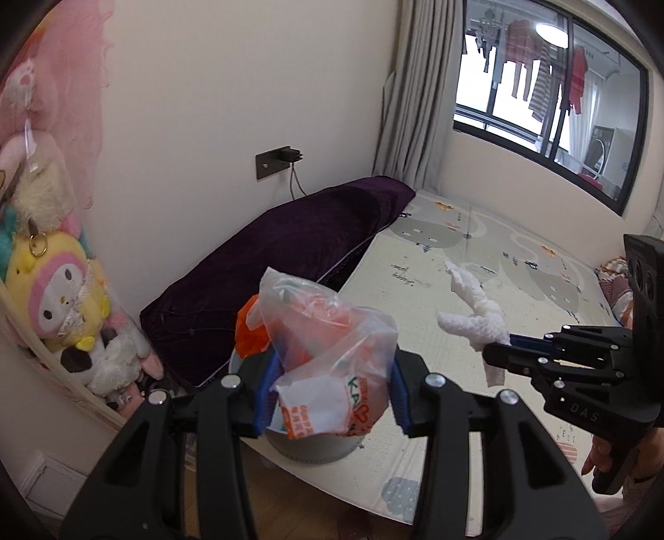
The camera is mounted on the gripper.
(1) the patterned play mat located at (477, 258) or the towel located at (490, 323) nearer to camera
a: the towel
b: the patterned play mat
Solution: a
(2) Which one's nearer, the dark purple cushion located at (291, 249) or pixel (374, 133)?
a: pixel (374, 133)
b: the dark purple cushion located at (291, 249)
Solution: b
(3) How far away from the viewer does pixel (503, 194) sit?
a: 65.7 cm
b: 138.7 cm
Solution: b
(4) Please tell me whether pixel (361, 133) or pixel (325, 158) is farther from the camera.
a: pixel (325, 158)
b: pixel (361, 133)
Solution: b
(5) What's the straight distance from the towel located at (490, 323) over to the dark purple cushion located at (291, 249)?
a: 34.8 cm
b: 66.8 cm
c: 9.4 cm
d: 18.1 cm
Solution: b
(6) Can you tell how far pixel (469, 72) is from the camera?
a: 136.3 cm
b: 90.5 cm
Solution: a
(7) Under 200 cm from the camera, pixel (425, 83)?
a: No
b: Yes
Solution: b
